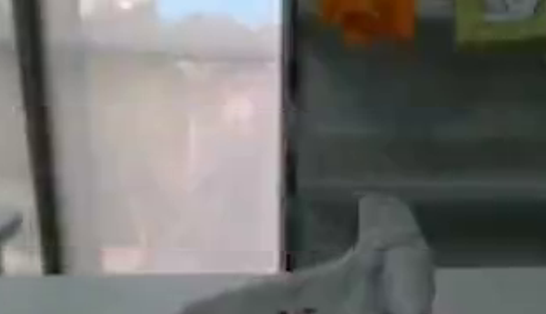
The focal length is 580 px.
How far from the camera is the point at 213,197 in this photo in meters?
1.85

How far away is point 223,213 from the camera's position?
1858mm

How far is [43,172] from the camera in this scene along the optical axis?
1849 millimetres

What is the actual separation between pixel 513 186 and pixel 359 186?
0.33 m

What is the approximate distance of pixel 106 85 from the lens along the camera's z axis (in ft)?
5.91

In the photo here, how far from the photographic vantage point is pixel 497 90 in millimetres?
1519

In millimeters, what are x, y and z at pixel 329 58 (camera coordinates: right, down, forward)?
(151, -255, 1523)

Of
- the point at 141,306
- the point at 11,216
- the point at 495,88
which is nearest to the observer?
the point at 141,306

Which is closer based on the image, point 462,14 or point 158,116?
point 462,14

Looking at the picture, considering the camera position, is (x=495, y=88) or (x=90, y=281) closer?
(x=90, y=281)

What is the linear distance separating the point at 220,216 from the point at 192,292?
4.173ft

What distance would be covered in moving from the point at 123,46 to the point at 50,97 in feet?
0.87

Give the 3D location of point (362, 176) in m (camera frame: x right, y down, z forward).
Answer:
(0.191, 0.041, 1.213)

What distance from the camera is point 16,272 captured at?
1.99m

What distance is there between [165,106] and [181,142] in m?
0.12

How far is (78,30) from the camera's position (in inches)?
69.84

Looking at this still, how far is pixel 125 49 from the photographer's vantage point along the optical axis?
177.5 centimetres

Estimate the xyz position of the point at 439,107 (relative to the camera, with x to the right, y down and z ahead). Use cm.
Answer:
(45.5, -13.4, 153.7)

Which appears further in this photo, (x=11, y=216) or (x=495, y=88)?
(x=495, y=88)

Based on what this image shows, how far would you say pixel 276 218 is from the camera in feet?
6.05

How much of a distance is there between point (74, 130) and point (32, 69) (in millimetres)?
201

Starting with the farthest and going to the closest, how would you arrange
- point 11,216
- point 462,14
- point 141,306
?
1. point 462,14
2. point 11,216
3. point 141,306

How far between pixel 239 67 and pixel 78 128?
515 mm
